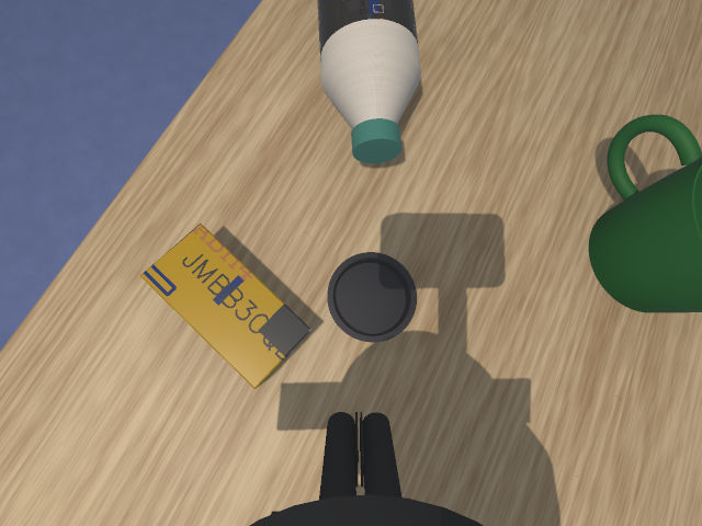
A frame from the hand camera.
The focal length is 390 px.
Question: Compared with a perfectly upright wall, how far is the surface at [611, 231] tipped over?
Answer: 5 deg

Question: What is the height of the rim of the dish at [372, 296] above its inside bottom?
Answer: 0.8 centimeters

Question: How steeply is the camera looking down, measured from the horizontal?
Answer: 75 deg

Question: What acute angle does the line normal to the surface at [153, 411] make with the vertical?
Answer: 0 deg

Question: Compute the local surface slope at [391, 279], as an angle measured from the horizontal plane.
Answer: 1 deg

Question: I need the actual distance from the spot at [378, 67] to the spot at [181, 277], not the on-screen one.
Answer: 16.0 centimeters

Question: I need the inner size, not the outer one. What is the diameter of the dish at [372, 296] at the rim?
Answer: 4.9 centimeters

